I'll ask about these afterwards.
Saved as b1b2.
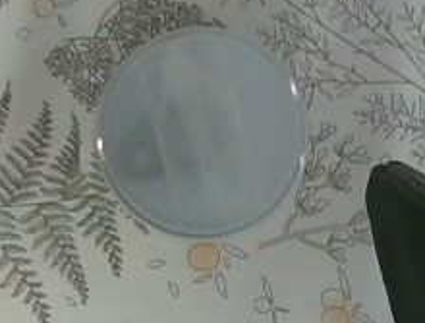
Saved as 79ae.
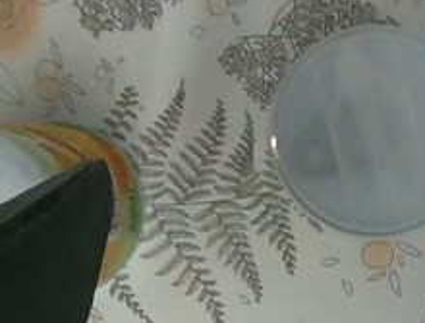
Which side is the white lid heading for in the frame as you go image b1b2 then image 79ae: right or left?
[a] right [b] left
a
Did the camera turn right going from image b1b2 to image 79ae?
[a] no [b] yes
a
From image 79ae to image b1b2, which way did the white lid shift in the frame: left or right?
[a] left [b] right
a
